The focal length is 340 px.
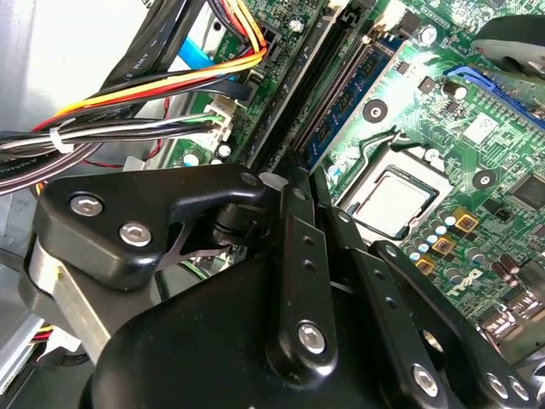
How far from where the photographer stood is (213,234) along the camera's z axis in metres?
0.118

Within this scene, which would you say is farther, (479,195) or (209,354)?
(479,195)

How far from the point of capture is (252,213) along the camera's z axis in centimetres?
11.5

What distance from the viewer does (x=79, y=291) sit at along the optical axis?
0.069 m

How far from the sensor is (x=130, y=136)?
4.85 inches

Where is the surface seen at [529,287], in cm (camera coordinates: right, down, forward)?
(16.1, 5.4, 20.9)

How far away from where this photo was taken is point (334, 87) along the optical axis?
0.157 metres

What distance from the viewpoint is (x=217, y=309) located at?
0.234 feet

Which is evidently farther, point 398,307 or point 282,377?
point 398,307

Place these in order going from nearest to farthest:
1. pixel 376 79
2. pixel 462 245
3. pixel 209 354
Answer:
pixel 209 354 < pixel 376 79 < pixel 462 245

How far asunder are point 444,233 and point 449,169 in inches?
1.61

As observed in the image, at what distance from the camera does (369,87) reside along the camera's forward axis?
14.7cm

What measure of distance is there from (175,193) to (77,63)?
130mm

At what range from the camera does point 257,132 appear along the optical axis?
0.521 ft

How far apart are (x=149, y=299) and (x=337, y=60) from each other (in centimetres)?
12.8

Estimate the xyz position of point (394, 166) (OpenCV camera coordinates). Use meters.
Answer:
(0.064, -0.018, 0.176)

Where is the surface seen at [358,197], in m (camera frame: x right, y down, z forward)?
(0.047, -0.002, 0.185)

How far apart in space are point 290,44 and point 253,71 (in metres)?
0.020

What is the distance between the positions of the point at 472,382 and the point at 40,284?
0.349 ft

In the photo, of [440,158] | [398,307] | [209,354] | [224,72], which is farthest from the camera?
[440,158]

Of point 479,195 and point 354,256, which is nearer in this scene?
point 354,256

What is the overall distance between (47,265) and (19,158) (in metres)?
0.070

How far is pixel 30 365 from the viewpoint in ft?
0.553
